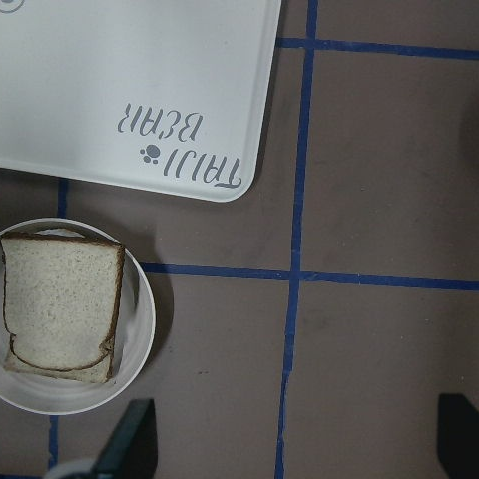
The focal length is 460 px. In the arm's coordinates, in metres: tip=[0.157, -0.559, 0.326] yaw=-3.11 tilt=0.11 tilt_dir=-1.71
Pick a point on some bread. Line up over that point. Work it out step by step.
Bread: pixel (63, 279)
Going straight down, the gripper lands at: (266, 293)
Gap right in the image ≈ -0.192 m
Gap up in the image ≈ 0.024 m
Image right, in the arm's axes = (cos(yaw), sin(yaw)) = (cos(-3.11), sin(-3.11)) = (-1.000, -0.032)
Image up, in the arm's axes = (-sin(yaw), cos(yaw)) = (0.032, -1.000)
Move = gap right × image right + gap up × image up = -0.192 × (-1.000, -0.032) + 0.024 × (0.032, -1.000) = (0.193, -0.018) m
Goal = tip + move = (0.157, -0.559) + (0.193, -0.018) = (0.350, -0.577) m
Length of the move = √(0.193² + (-0.018)²) = 0.194 m
Lined up to begin with (within 0.02 m)? 0.194 ≥ 0.02, so no
